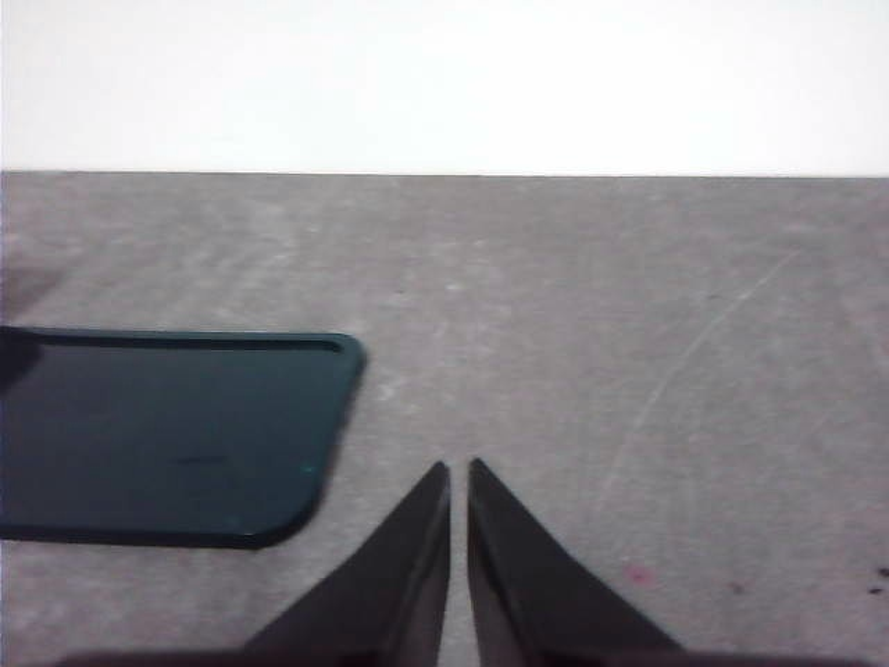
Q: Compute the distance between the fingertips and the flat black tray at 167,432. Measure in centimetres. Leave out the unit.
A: 25.4
